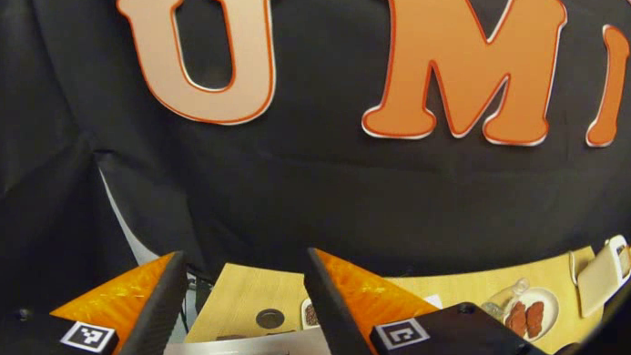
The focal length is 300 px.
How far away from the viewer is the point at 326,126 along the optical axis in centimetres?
47.1

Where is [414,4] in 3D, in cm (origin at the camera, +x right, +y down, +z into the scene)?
(15.6, -25.5, 32.0)

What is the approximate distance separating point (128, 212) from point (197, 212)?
0.23 m

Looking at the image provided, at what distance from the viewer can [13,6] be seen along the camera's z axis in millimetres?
253

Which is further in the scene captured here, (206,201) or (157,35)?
(206,201)

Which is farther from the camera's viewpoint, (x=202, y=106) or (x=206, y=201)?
(x=206, y=201)

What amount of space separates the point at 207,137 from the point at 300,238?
12.71 inches

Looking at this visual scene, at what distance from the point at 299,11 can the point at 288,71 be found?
0.11 meters

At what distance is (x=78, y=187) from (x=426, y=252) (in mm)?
845

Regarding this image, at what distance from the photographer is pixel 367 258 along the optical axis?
0.64 m

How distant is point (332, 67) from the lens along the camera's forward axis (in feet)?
1.33

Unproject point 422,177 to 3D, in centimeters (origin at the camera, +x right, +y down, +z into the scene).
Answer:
(19.1, 0.6, 49.3)

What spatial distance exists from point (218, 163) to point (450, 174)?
45.0cm

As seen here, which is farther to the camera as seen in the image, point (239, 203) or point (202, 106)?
point (239, 203)

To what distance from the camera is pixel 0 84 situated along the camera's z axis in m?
0.28

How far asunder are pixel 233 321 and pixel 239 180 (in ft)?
1.09

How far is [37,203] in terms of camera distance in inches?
16.23

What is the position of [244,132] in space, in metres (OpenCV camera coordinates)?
(-0.129, -0.093, 0.514)

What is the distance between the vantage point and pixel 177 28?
0.41 metres

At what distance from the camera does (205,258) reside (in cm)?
88.9

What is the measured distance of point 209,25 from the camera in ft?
1.30
